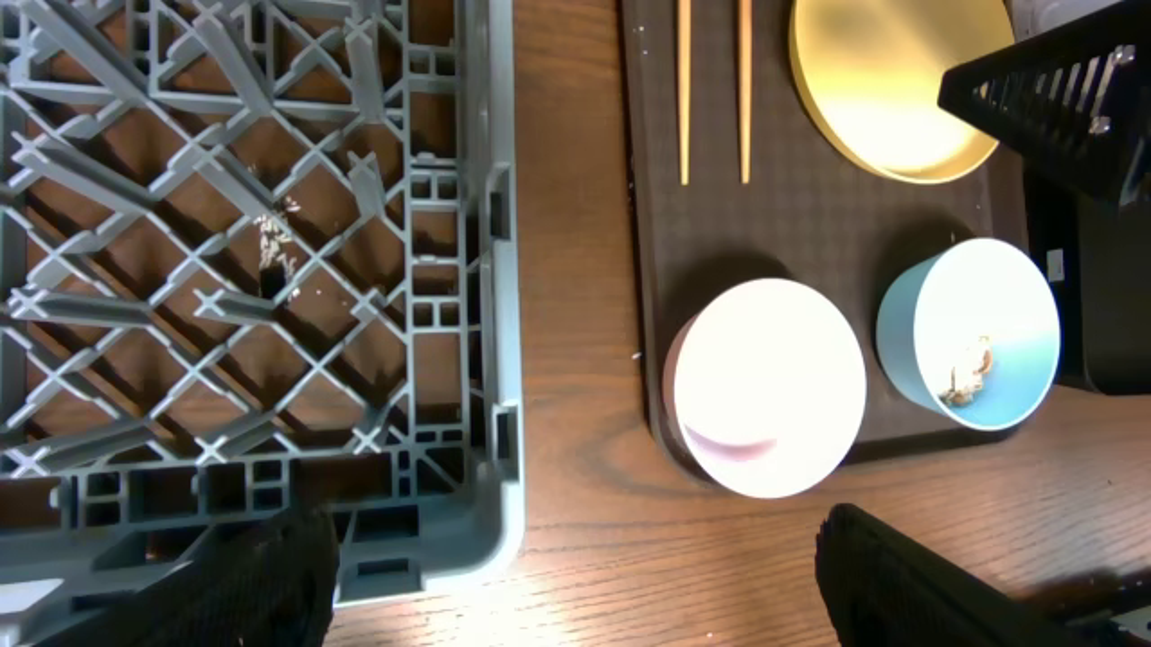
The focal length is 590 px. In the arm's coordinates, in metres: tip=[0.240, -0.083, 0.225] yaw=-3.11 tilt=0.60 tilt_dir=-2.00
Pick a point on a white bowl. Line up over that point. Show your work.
White bowl: at (765, 374)
Going straight down, the gripper lands at: (454, 415)
Offset right in the picture ≈ 0.188 m
Offset up in the picture ≈ 0.023 m
Picture right, in the arm's axes = (cos(yaw), sin(yaw)) = (cos(-3.11), sin(-3.11)) = (-1.000, -0.032)
Picture up, in the arm's axes = (-sin(yaw), cos(yaw)) = (0.032, -1.000)
Move = offset right × picture right + offset up × picture up = 0.188 × (-1.000, -0.032) + 0.023 × (0.032, -1.000) = (-0.187, -0.029) m
Goal = tip + move = (0.240, -0.083) + (-0.187, -0.029) = (0.053, -0.112) m
Distance to move = √((-0.187)² + (-0.029)²) = 0.189 m
Lined up already (within 0.02 m)? 0.189 ≥ 0.02, so no
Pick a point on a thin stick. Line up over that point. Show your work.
Thin stick: at (686, 90)
Going straight down, the gripper lands at: (454, 415)
Offset right in the picture ≈ 0.133 m
Offset up in the picture ≈ 0.196 m
Picture right, in the arm's axes = (cos(yaw), sin(yaw)) = (cos(-3.11), sin(-3.11)) = (-1.000, -0.032)
Picture up, in the arm's axes = (-sin(yaw), cos(yaw)) = (0.032, -1.000)
Move = offset right × picture right + offset up × picture up = 0.133 × (-1.000, -0.032) + 0.196 × (0.032, -1.000) = (-0.127, -0.200) m
Goal = tip + move = (0.240, -0.083) + (-0.127, -0.200) = (0.113, -0.283) m
Distance to move = √((-0.127)² + (-0.200)²) = 0.237 m
Lined up already (within 0.02 m)? 0.237 ≥ 0.02, so no
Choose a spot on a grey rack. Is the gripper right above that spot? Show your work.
Grey rack: at (130, 491)
Going straight down, the gripper lands at: (454, 415)
Offset right in the picture ≈ -0.145 m
Offset up in the picture ≈ -0.033 m
Picture right, in the arm's axes = (cos(yaw), sin(yaw)) = (cos(-3.11), sin(-3.11)) = (-1.000, -0.032)
Picture up, in the arm's axes = (-sin(yaw), cos(yaw)) = (0.032, -1.000)
Move = offset right × picture right + offset up × picture up = -0.145 × (-1.000, -0.032) + (-0.033) × (0.032, -1.000) = (0.144, 0.038) m
Goal = tip + move = (0.240, -0.083) + (0.144, 0.038) = (0.384, -0.045) m
Distance to move = √(0.144² + 0.038²) = 0.149 m
Lined up (within 0.02 m)? 0.149 ≥ 0.02, so no
